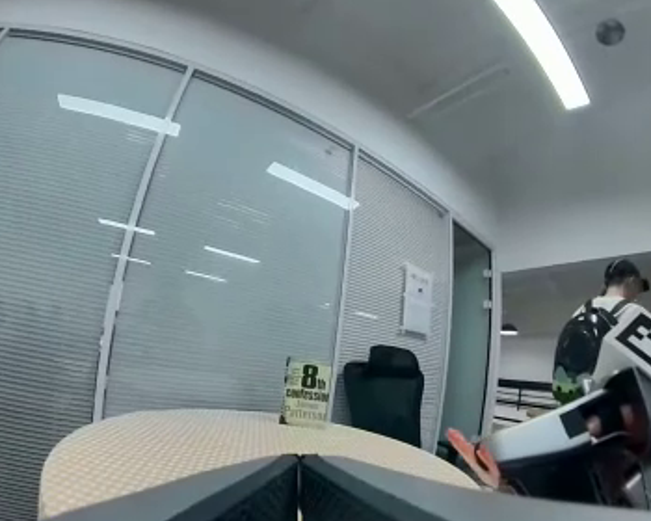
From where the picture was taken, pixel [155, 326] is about 96.3 centimeters away.
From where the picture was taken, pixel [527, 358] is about 312.3 centimeters away.
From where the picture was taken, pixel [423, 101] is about 265.8 centimeters away.
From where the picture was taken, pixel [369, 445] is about 75.7 centimeters away.
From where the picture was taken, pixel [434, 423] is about 186.2 centimeters away.
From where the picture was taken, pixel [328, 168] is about 171.0 centimeters away.
